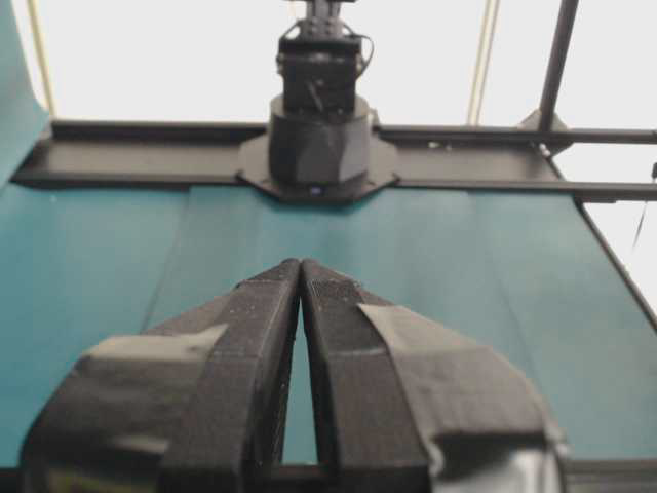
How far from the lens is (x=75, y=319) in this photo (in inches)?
22.00

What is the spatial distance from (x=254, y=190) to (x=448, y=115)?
18.43 inches

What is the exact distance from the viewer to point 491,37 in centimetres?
104.3

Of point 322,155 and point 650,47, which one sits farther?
point 650,47

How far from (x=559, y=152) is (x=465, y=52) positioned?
23.6 centimetres

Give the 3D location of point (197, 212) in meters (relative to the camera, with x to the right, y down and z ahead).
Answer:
(-0.133, -0.030, 0.737)

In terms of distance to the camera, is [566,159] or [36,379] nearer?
[36,379]

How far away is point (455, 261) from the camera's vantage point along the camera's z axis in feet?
2.181

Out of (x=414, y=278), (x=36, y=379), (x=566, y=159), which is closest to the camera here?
(x=36, y=379)

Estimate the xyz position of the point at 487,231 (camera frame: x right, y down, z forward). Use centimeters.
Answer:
(19.6, -0.8, 74.1)

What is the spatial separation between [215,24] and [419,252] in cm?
58.2

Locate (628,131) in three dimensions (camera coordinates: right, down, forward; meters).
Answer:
(0.458, -0.155, 0.946)

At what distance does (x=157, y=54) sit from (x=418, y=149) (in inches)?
18.36

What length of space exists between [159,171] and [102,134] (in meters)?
0.155

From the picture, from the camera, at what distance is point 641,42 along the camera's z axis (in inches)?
42.30

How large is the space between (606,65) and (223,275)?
82.3 cm

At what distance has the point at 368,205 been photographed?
2.502 feet

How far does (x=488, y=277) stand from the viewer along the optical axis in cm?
64.1

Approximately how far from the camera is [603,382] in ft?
1.732

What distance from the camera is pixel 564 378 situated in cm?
53.1

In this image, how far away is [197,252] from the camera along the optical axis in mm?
660

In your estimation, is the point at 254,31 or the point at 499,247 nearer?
the point at 499,247

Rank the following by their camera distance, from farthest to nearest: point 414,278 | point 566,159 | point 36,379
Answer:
1. point 566,159
2. point 414,278
3. point 36,379
